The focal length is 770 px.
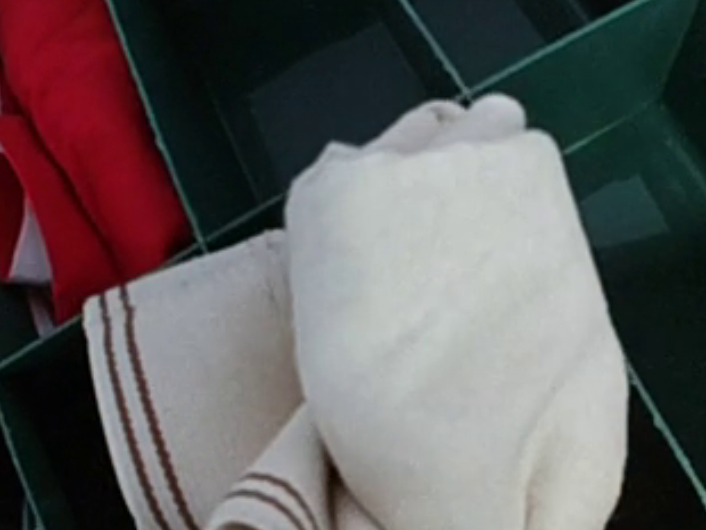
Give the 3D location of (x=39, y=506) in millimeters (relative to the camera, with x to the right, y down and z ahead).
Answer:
(-67, 52, 150)

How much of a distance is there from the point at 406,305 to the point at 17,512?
0.138m

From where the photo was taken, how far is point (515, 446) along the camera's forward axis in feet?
0.271

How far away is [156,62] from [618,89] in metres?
0.116

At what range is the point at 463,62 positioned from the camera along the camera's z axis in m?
0.212

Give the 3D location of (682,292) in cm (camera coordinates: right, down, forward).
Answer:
(8.5, 0.8, 18.6)

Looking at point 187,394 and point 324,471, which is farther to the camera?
point 187,394

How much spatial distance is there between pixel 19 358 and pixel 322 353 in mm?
103

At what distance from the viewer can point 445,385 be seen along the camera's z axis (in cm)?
8.3

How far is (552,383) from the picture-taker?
3.38 inches

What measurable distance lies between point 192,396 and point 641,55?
0.123 metres

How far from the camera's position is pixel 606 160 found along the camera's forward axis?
196 millimetres

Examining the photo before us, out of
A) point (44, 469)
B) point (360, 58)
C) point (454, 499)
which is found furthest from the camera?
point (360, 58)

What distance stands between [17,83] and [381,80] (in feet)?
0.334

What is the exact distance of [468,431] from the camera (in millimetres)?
82

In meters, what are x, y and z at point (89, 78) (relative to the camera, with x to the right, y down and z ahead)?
(-0.065, -0.044, 0.177)

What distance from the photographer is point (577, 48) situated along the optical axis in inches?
5.65

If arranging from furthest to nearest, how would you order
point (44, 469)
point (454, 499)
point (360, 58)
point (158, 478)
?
point (360, 58) > point (44, 469) > point (158, 478) > point (454, 499)

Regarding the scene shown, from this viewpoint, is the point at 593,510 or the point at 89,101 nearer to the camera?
the point at 593,510

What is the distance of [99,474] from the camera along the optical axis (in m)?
0.162

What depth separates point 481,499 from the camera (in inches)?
3.13

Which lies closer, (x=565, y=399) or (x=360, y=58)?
(x=565, y=399)
